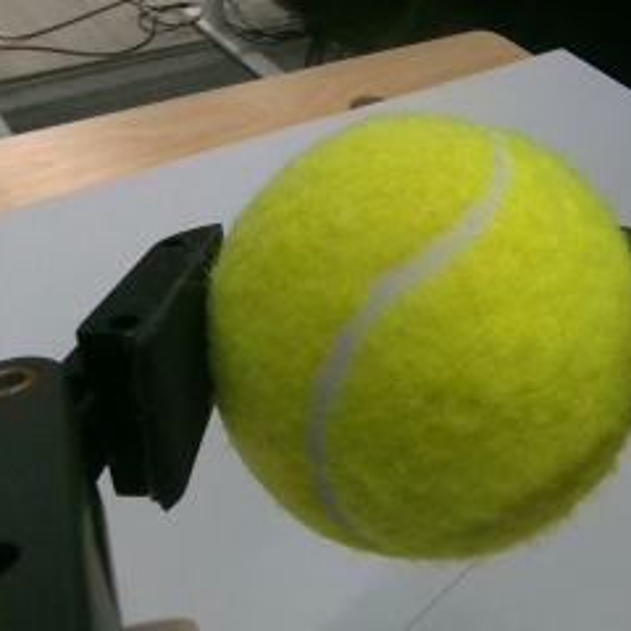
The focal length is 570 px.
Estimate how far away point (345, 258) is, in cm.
7.5
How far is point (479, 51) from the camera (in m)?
0.63
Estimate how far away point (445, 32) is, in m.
1.54
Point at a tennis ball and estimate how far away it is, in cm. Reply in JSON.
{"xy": [427, 308], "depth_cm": 7.2}
